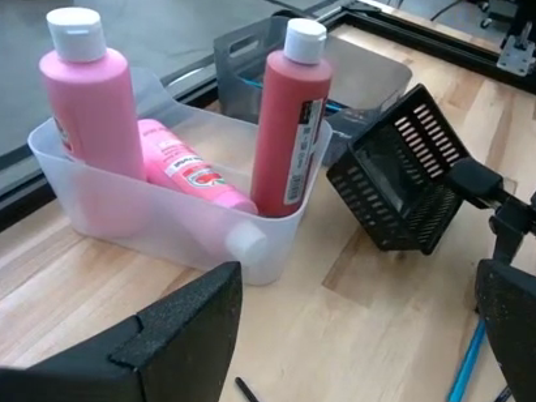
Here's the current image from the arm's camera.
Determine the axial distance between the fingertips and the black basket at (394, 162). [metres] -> Estimated 0.282 m.
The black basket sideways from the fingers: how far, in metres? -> Best guess: 0.055 m right.
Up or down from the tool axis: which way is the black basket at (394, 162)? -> Go down.
